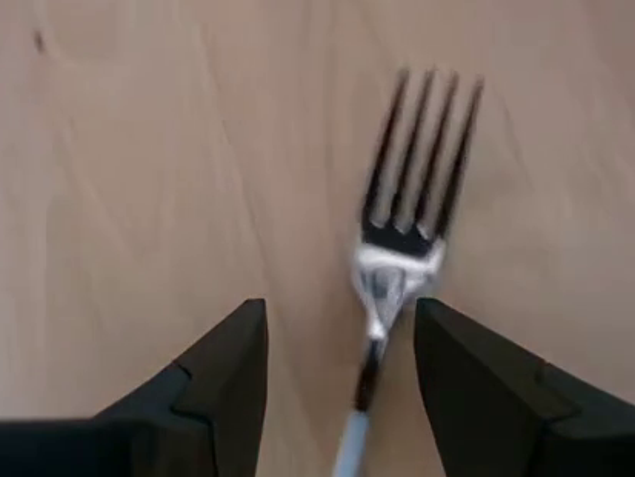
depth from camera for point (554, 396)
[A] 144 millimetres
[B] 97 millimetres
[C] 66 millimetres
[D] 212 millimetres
C

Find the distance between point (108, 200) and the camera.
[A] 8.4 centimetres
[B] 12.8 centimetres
B

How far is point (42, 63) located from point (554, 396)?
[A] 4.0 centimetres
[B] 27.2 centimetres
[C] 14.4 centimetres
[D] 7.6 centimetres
C

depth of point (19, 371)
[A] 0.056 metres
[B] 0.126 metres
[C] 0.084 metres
B

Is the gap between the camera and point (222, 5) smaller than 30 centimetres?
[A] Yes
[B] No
A

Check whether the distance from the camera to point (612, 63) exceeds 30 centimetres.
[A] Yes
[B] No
B

